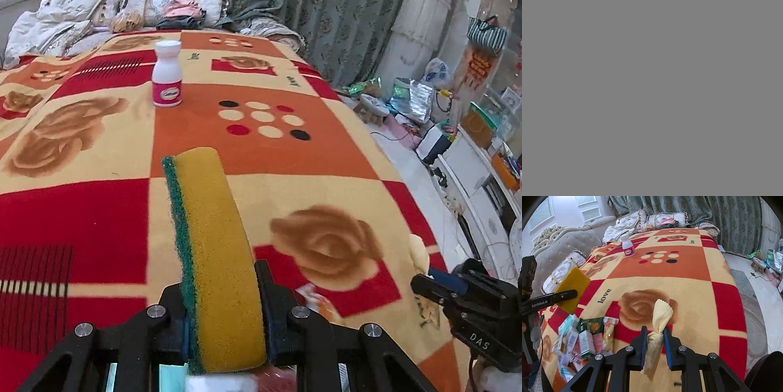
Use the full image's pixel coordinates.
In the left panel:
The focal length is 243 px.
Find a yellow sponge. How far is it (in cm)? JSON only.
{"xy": [215, 243], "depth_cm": 9.0}
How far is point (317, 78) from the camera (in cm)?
56.0
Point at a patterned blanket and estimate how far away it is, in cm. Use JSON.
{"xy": [82, 219], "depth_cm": 21.6}
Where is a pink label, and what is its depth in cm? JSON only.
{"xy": [167, 93], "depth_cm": 33.9}
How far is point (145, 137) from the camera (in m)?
0.30
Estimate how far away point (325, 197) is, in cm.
28.1
